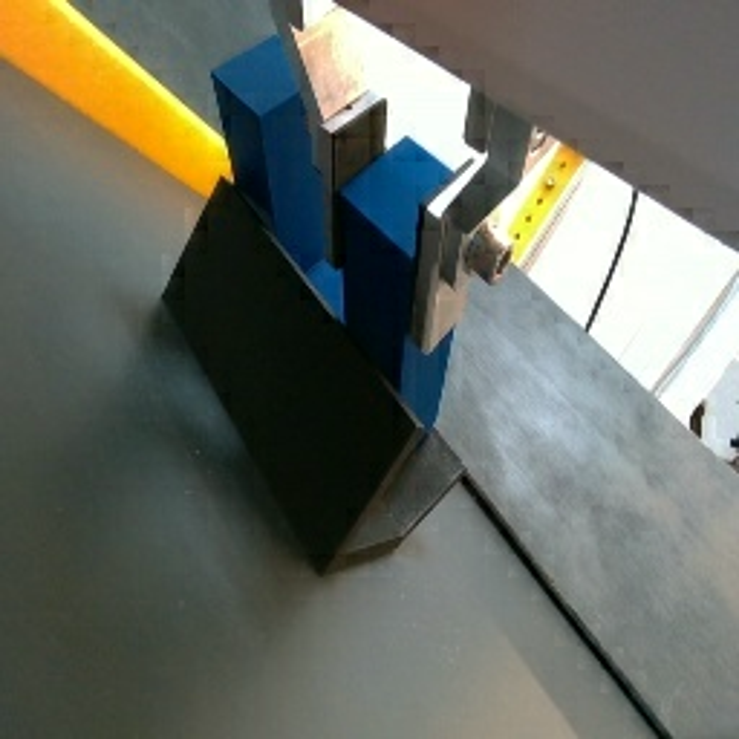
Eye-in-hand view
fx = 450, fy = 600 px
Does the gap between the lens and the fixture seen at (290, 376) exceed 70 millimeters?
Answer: yes
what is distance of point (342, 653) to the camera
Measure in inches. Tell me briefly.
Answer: Point (342, 653) appears at a camera distance of 5.0 inches.
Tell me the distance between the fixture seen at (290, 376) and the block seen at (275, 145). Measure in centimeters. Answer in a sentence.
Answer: The straight-line distance between the fixture seen at (290, 376) and the block seen at (275, 145) is 6.3 centimeters.
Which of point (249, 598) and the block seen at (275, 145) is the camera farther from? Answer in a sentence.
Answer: Ranking point (249, 598) and the block seen at (275, 145) by depth, the farther comes out as the block seen at (275, 145).
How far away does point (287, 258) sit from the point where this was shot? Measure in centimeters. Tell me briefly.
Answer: In camera coordinates, point (287, 258) has a depth of 16.5 centimeters.
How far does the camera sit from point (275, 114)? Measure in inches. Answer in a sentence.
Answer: Seen from the camera, point (275, 114) lies at a depth of 6.2 inches.
